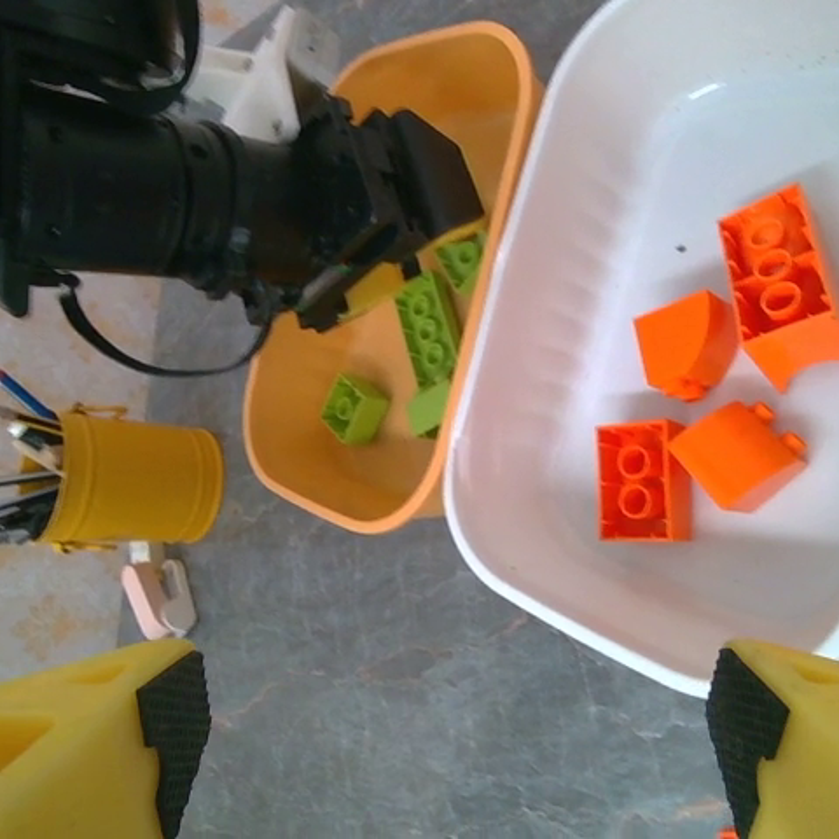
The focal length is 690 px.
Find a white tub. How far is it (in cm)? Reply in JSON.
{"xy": [689, 105], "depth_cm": 30.1}
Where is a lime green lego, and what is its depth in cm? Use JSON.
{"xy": [355, 406], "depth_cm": 40.1}
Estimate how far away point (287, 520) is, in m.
0.464
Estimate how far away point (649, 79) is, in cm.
28.9
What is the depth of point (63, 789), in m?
0.061
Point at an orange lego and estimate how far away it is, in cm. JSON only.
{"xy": [794, 324], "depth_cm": 22.7}
